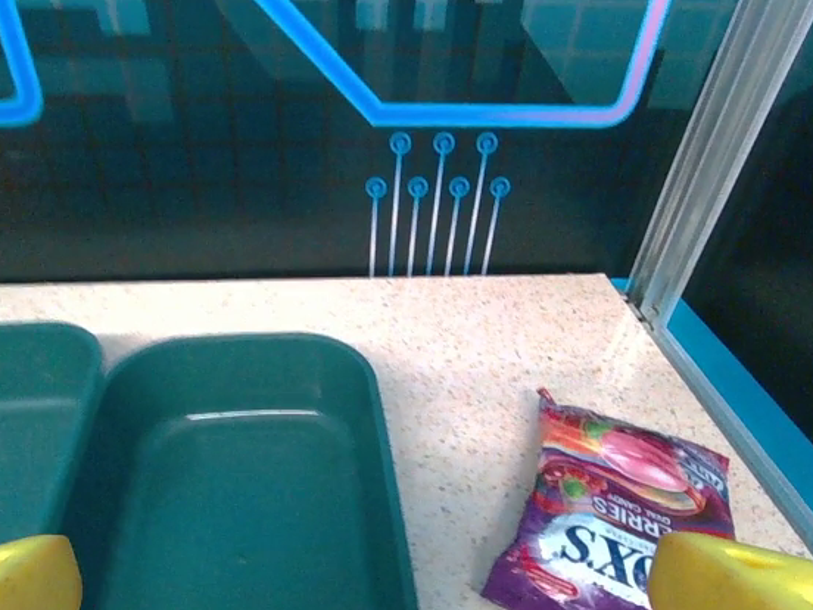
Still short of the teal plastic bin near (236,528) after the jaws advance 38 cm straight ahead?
Nope.
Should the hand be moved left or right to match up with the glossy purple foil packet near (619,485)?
Right.
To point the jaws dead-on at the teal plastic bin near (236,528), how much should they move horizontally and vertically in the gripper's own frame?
Left by 7.1 cm, down by 16.8 cm.
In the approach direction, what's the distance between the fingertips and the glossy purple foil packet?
19.2 cm.
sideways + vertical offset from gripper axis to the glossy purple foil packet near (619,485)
Right by 14.9 cm, down by 14.1 cm.
